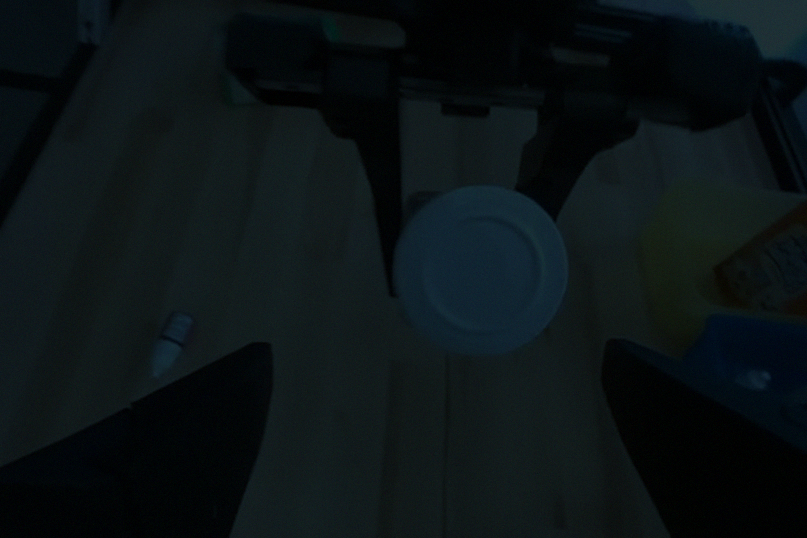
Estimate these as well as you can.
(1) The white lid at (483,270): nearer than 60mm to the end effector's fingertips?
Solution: yes
